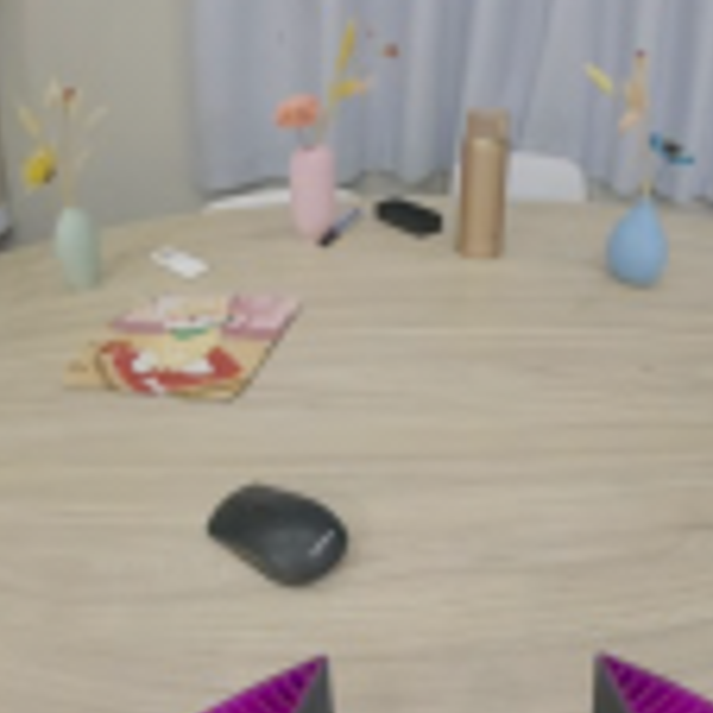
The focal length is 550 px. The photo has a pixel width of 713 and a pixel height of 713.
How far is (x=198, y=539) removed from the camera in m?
0.386

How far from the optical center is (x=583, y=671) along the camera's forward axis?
27.2 cm

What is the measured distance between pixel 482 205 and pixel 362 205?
0.321 m

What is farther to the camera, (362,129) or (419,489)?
(362,129)

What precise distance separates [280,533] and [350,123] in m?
1.202

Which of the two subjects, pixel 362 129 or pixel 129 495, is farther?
pixel 362 129

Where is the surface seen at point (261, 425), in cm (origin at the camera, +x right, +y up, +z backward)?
(-8.6, -5.9, -49.0)

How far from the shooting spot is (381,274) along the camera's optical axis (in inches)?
29.15

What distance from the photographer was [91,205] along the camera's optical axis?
1.485 m

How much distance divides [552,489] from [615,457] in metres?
0.073

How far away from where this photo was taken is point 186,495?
16.69 inches

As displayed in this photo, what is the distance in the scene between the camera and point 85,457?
47.3 cm

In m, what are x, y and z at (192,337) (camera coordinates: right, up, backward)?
(-0.193, 0.028, -0.628)

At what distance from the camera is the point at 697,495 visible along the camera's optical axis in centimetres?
38.2

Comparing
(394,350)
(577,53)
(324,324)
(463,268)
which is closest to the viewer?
(394,350)

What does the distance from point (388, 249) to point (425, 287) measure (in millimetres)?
140

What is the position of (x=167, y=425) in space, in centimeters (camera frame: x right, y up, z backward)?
(-18.1, -5.8, -50.1)

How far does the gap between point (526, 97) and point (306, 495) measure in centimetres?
125.6

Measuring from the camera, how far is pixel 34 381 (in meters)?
0.597

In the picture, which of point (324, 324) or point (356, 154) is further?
point (356, 154)

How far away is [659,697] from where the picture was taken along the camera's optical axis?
9.8 cm

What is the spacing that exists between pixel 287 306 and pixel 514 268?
31.7 centimetres

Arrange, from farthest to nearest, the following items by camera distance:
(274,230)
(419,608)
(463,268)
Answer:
(274,230) > (463,268) > (419,608)
